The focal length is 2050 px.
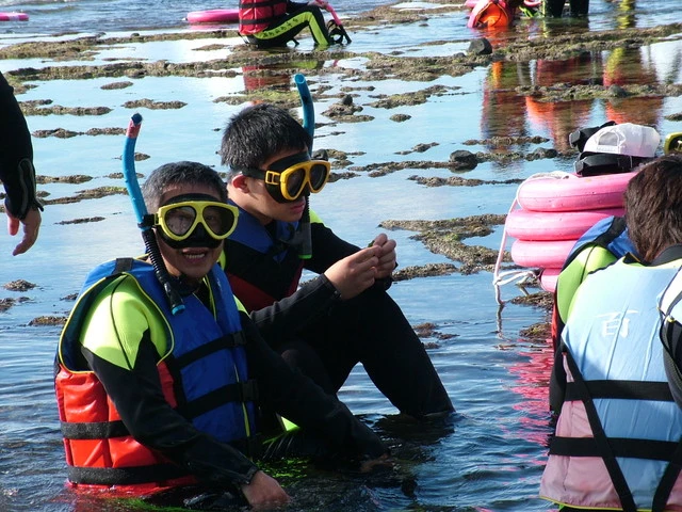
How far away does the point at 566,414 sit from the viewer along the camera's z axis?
196 inches

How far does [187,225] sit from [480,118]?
41.5ft

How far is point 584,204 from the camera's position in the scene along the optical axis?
940cm

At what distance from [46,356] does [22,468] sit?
228 centimetres

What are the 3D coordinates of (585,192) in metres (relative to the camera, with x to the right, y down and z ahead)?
(1.11, -0.29, 9.33)

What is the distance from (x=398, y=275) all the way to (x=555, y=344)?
4.36m

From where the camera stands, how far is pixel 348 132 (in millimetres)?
18066

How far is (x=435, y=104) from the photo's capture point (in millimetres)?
20229

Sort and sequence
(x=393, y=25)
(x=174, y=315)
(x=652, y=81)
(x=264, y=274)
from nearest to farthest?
(x=174, y=315) → (x=264, y=274) → (x=652, y=81) → (x=393, y=25)

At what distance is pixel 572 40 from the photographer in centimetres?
2809

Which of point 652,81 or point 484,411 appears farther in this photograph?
point 652,81

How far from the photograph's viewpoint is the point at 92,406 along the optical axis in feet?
18.9

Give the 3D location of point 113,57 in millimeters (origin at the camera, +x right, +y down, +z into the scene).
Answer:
(-3451, -3014, 31112)

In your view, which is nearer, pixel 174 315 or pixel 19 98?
pixel 174 315

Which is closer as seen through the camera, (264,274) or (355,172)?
(264,274)

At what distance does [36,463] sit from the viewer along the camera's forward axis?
23.7 feet

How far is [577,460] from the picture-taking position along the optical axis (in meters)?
4.89

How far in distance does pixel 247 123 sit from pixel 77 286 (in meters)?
4.53

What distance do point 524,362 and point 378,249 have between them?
2.07 m

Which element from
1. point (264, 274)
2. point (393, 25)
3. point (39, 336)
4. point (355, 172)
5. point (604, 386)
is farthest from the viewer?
point (393, 25)

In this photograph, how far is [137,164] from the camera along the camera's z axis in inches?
645

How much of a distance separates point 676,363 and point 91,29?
39060 mm

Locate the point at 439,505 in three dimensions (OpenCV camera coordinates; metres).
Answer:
(0.30, 0.77, 6.32)
